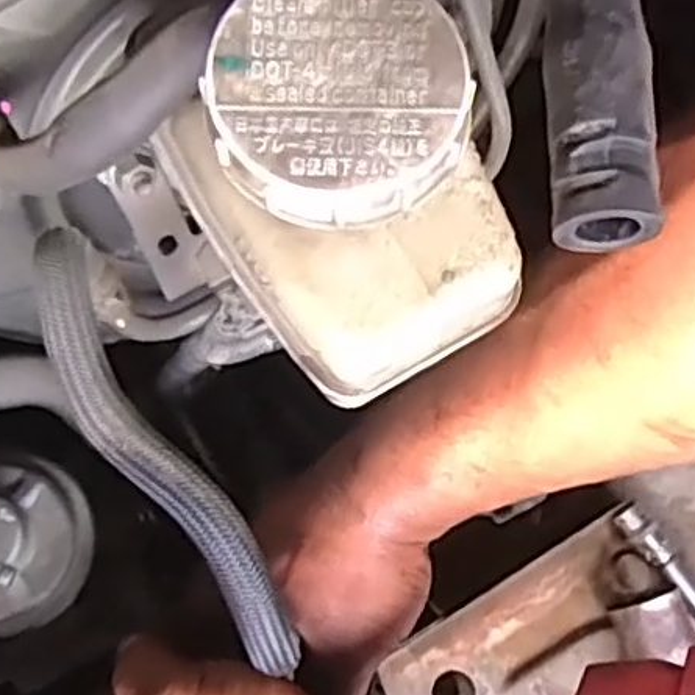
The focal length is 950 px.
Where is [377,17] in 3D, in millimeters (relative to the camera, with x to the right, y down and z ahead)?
(6, -68, 198)

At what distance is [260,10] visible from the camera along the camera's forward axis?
198 mm

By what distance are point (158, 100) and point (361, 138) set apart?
0.061 meters

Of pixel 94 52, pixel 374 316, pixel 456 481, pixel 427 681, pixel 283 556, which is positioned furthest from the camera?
pixel 427 681

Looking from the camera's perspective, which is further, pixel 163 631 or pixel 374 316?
pixel 163 631

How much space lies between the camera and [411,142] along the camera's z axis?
0.192 m

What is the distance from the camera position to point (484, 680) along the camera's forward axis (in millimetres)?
427

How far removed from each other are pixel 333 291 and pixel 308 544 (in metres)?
0.159

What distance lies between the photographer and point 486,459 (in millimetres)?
314

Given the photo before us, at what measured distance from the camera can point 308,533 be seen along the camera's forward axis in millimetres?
353

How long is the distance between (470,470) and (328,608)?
3.11 inches

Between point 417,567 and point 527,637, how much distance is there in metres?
0.107

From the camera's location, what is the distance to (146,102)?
0.745 feet

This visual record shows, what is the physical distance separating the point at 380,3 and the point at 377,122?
2.7cm

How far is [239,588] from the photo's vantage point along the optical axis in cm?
27.4

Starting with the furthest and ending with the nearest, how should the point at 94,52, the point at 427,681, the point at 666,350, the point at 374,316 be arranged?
the point at 427,681 > the point at 94,52 > the point at 666,350 > the point at 374,316

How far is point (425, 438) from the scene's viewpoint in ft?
1.057

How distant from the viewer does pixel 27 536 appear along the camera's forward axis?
395 mm

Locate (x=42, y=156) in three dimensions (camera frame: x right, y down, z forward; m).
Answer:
(-0.075, -0.047, 0.239)

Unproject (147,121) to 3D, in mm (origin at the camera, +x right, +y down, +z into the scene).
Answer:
(-48, -54, 229)

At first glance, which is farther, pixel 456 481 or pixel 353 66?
pixel 456 481

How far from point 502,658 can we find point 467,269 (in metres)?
0.269

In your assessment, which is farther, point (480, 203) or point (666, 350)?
point (666, 350)
